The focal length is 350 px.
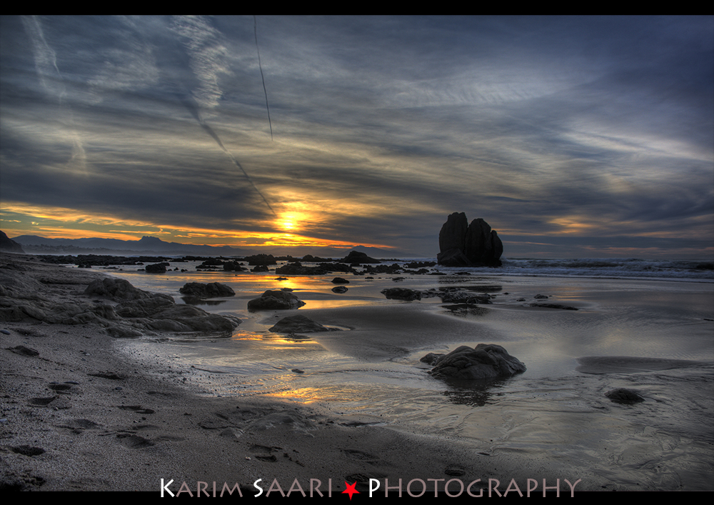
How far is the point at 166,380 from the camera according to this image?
196 inches

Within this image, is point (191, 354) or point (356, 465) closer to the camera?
point (356, 465)

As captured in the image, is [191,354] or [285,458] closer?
[285,458]

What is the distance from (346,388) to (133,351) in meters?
4.13

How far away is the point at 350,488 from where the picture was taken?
104 inches

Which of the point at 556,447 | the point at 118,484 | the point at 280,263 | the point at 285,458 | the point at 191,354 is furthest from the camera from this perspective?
the point at 280,263

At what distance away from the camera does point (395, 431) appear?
12.3ft

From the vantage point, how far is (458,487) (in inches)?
111

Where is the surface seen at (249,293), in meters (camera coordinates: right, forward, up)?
(-5.99, 19.55, -2.27)

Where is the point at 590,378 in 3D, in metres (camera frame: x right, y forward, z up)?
(4.02, 6.03, -2.17)

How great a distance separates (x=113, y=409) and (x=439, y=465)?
329cm

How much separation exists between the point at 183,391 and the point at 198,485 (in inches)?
102

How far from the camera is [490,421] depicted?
4.24m

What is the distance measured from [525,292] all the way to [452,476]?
67.6ft

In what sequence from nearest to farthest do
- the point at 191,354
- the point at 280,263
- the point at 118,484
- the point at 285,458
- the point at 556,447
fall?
the point at 118,484, the point at 285,458, the point at 556,447, the point at 191,354, the point at 280,263

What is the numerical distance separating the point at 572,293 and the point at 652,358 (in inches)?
591

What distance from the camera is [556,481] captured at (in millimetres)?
3064

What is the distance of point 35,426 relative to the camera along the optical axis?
9.23 feet

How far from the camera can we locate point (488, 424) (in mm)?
4133

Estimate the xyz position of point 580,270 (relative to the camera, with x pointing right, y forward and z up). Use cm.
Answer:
(2816, 4425, -225)

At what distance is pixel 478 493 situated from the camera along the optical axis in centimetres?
276

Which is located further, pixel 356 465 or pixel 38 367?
pixel 38 367

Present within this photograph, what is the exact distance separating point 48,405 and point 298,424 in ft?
7.84
